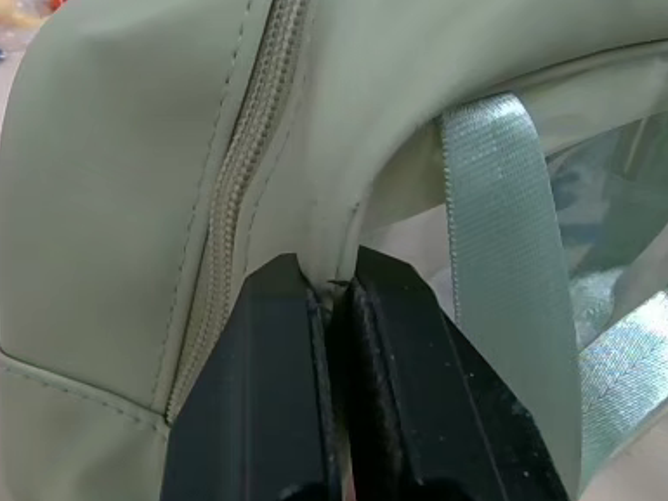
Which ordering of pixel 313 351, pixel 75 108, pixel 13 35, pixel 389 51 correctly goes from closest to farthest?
pixel 313 351
pixel 389 51
pixel 75 108
pixel 13 35

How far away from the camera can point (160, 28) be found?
0.377 ft

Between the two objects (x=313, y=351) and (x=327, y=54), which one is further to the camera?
(x=327, y=54)

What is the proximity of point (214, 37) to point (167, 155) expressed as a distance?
0.022m

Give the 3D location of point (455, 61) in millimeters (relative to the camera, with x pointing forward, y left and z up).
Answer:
(100, -17, 27)

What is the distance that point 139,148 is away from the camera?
0.122 metres

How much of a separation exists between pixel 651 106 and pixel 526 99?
0.053 m

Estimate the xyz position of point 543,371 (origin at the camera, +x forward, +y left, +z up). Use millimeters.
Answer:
(120, -35, -20)

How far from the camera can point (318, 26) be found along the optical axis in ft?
0.352

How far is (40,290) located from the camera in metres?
0.136

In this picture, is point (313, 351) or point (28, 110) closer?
point (313, 351)

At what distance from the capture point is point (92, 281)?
0.428ft

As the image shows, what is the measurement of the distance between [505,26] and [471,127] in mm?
17

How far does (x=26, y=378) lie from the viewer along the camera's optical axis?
0.469ft

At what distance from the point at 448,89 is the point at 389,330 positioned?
0.040 m

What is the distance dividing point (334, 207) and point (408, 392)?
0.032 metres

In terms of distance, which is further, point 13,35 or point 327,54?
point 13,35

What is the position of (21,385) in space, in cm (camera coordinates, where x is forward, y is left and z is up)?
(14.5, 6.8, -3.0)

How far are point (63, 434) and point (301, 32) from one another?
98 mm

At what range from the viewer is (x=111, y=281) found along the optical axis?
0.423 ft

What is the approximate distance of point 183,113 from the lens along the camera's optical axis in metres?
0.117

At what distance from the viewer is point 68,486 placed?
0.146 meters

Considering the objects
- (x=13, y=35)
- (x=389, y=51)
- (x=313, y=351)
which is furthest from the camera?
(x=13, y=35)
